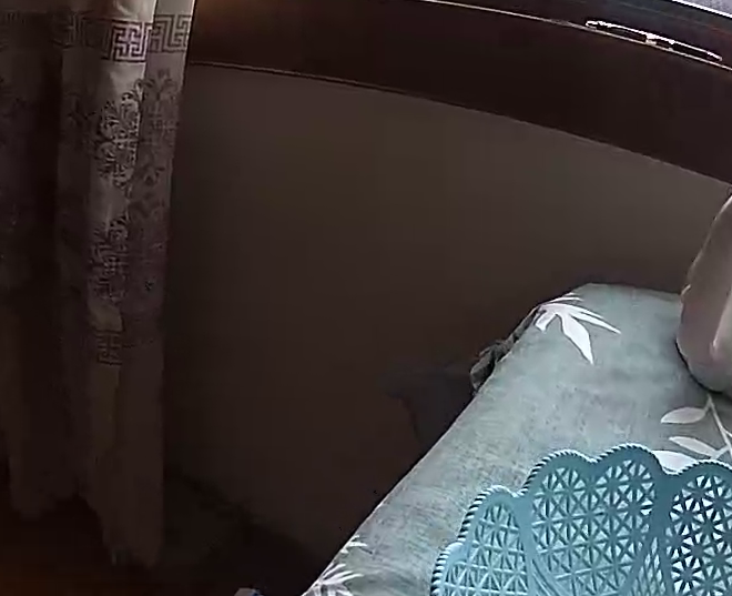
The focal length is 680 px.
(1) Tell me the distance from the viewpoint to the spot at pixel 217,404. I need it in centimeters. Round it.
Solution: It's 106 centimeters away.
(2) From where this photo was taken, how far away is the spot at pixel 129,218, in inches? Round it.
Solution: It's roughly 34 inches from the lens.
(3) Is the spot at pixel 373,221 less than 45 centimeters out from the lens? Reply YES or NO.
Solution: NO
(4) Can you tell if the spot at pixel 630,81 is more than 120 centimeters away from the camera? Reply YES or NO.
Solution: NO
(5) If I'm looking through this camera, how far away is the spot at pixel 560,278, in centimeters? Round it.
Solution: Roughly 73 centimeters.
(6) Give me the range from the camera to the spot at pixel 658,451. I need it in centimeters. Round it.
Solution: Roughly 36 centimeters from the viewpoint.
